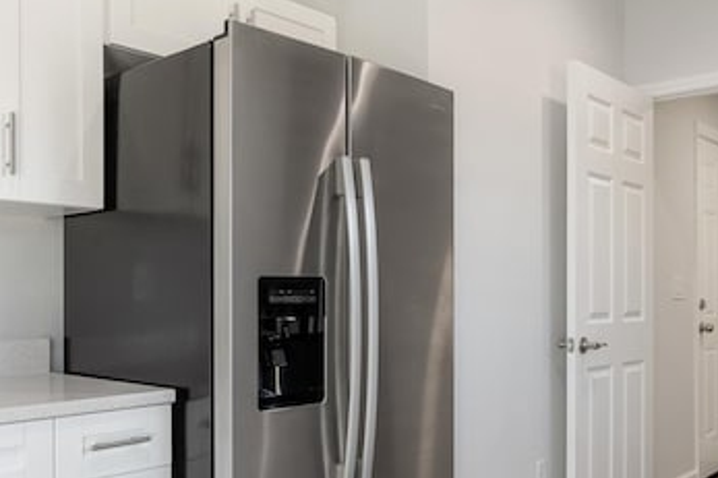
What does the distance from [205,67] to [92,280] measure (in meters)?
0.73

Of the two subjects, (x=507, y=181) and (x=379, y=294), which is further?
(x=507, y=181)

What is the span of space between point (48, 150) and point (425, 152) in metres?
1.08

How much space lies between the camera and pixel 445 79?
9.33 ft

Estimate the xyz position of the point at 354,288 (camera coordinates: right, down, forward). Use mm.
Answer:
(-13, 133, 2120)

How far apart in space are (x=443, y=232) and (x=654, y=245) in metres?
2.11

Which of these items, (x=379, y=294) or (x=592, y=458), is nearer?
(x=379, y=294)

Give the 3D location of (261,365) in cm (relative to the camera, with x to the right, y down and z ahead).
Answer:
(-24, 31, 193)

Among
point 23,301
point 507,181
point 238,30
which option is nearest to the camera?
point 238,30

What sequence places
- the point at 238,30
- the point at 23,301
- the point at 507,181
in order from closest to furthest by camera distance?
the point at 238,30, the point at 23,301, the point at 507,181

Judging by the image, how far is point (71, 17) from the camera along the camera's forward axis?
212cm

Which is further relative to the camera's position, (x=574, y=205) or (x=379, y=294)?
(x=574, y=205)

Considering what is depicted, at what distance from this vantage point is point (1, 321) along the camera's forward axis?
7.36ft

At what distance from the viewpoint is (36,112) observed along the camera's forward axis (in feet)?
6.64

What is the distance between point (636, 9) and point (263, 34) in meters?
2.66

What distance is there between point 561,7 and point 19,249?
96.5 inches

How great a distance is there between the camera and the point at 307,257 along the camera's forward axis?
2038 millimetres

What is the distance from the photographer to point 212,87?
1935 millimetres

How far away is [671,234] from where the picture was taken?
14.6ft

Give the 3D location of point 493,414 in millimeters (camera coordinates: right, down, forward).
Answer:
(495, 652, 2967)

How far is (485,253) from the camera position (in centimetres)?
298

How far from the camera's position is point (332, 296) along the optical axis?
2.10 m

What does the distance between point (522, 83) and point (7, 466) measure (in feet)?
7.89
